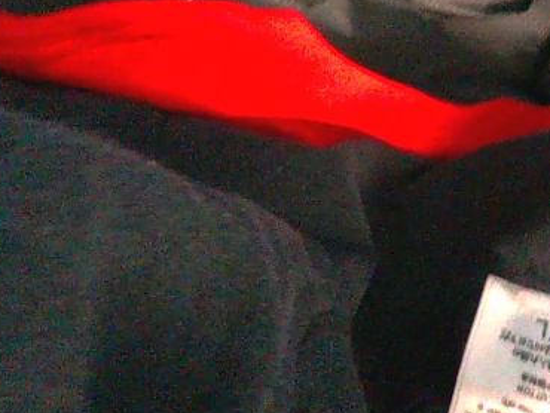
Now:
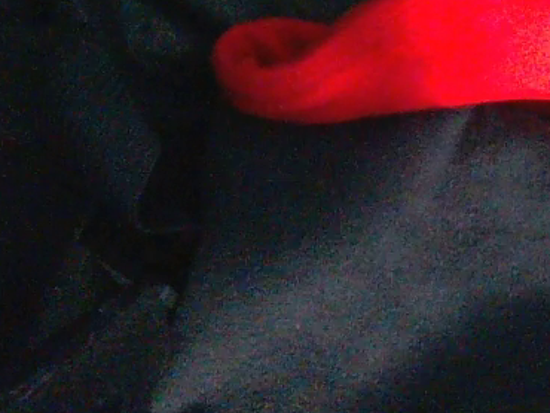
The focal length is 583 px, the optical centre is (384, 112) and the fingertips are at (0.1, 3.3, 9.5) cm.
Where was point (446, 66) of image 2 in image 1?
[140, 60]
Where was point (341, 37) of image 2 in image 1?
[61, 17]
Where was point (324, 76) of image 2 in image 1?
[46, 39]
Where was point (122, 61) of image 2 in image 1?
out of view
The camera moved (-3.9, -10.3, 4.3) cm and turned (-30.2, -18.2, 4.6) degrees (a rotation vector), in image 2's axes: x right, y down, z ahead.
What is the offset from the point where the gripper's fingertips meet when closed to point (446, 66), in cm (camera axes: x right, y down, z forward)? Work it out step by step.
Same point in image 1: (140, 60)
Lens distortion: small
Without the rotation = (140, 60) rotated by (30.2, 18.2, -4.6) degrees = (298, -264)
Disparity in y = -264 - 66 = -330 px
Pixels from centre = -264 - 112 = -376 px
Depth = (focal length * move down - pixels from centre * move ahead) / disparity = (583 * (-10.3) - (-376) * 4.3) / (-330) = (-6004.9 - (-1616.8)) / (-330) = -4388.1 / (-330) = 13.3 cm
Right of the camera = (x - centre x) * depth / focal length = (446 - 384) * 13.3 / 583 = 1.4 cm
Down from the camera = (y - centre y) * depth / focal length = (66 - 112) * 13.3 / 583 = -1.0 cm
From the fingertips = (right, down, depth) - fingertips = (1.4, -1.0, 13.3) - (0.1, 3.3, 9.5) = (1.3, -4.3, 3.8) cm
Is that point where the fingertips would close? no
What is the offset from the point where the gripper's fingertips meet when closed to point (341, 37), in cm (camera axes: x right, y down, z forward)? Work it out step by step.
Same point in image 1: (61, 17)
Lens distortion: small
Without the rotation = (61, 17) rotated by (30.2, 18.2, -4.6) degrees = (210, -302)
Disparity in y = -302 - 37 = -339 px
Pixels from centre = -302 - 112 = -414 px
Depth = (focal length * move down - pixels from centre * move ahead) / disparity = (583 * (-10.3) - (-414) * 4.3) / (-339) = (-6004.9 - (-1780.2)) / (-339) = -4224.7 / (-339) = 12.5 cm
Right of the camera = (x - centre x) * depth / focal length = (341 - 384) * 12.5 / 583 = -0.9 cm
Down from the camera = (y - centre y) * depth / focal length = (37 - 112) * 12.5 / 583 = -1.6 cm
From the fingertips = (right, down, depth) - fingertips = (-0.9, -1.6, 12.5) - (0.1, 3.3, 9.5) = (-1.0, -4.9, 3.0) cm
Is that point where the fingertips would close? no
